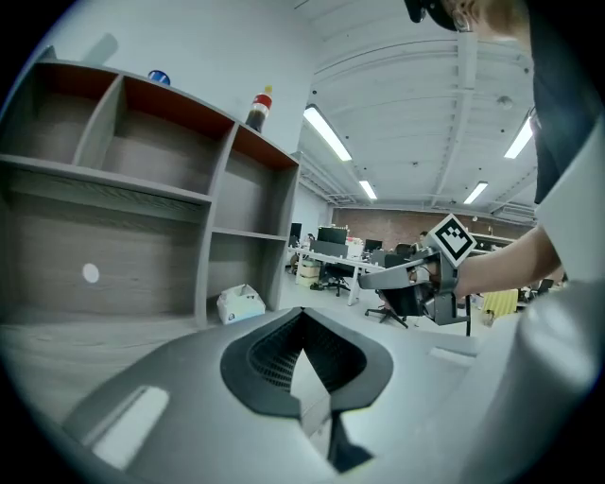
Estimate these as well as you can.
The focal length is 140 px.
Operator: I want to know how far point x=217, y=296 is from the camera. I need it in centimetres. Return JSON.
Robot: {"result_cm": 44.0}
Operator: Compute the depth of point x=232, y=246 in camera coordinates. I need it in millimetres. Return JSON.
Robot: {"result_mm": 468}
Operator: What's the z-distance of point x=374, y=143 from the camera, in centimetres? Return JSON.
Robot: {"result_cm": 212.7}
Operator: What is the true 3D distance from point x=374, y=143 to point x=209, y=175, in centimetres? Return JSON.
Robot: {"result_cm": 285.0}
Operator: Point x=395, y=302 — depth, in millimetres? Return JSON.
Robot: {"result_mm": 211}
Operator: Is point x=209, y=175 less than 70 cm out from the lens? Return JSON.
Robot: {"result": true}
